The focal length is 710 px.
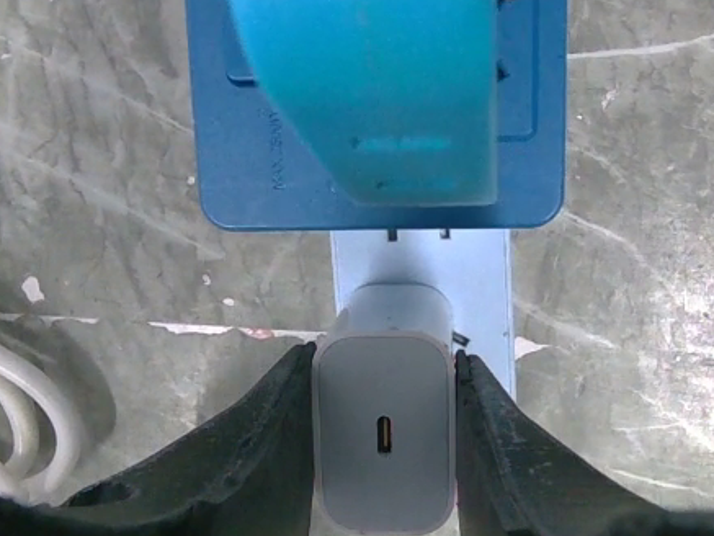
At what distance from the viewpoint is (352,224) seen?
0.113 metres

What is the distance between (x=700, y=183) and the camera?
18.4cm

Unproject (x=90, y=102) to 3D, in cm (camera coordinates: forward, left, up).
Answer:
(20.9, 7.5, 4.7)

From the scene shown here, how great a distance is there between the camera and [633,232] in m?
0.188

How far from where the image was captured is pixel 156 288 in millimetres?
214

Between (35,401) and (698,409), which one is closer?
(698,409)

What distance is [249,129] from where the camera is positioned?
0.115m

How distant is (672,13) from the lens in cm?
17.9

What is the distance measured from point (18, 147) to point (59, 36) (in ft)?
0.113

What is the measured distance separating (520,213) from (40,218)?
0.159 m

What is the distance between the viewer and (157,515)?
66mm

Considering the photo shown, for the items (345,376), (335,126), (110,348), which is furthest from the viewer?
(110,348)

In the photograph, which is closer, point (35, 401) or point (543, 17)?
point (543, 17)

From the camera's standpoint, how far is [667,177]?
18.5 centimetres

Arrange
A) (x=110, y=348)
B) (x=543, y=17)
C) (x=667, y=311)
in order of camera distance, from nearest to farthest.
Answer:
(x=543, y=17) < (x=667, y=311) < (x=110, y=348)

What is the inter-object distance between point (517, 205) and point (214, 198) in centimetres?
4.9

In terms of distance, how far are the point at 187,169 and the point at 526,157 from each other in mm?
123

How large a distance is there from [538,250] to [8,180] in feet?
0.510

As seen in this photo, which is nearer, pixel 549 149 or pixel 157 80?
pixel 549 149

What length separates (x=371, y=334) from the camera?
132mm

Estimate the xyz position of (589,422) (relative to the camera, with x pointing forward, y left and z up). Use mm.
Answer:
(198, -67, -45)

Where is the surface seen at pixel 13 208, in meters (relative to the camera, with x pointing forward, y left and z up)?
(0.218, 0.100, 0.017)

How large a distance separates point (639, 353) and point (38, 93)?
187 millimetres
